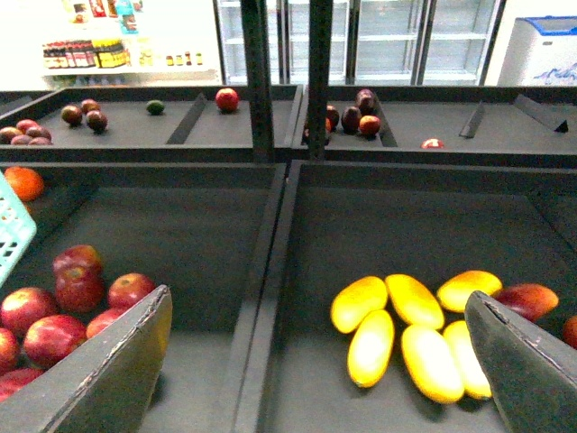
**Give a pixel on any mangoes, and its distance along the optical axis in centimeters.**
column 371, row 345, 49.9cm

**Report the depth difference of point column 343, row 337 with respect to point column 331, row 406. I need it in centimeters. Reply in plain English.**
The additional distance from the camera to point column 343, row 337, beyond point column 331, row 406, is 9.3cm.

